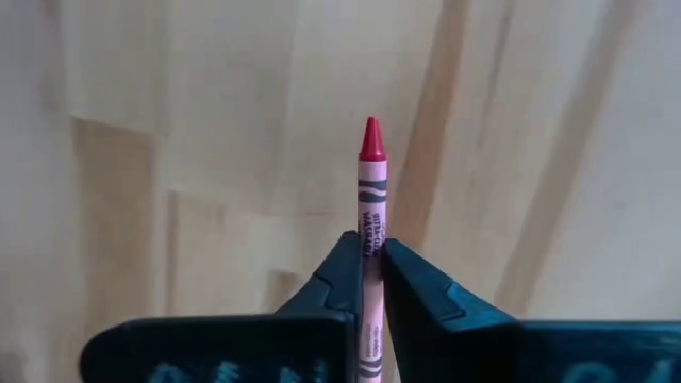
**Tell me the distance from the camera to the red crayon located at (370,202). (Unit: mm)**
Approximately 98 millimeters

**What's nearer the camera in this picture, point (410,332) or point (561,245)?**
Point (410,332)

**distance camera point (429,67)
(Unit: mm)**
Approximately 106 millimeters

**Okay, how far behind point (643,227) does point (272,278) sit, in mm?**
Approximately 34 millimeters

**What's the camera depth reading for point (465,136), in mm?**
Approximately 110 millimeters

**In this picture, how far from the camera is point (204,36), in mm?**
Approximately 117 millimeters

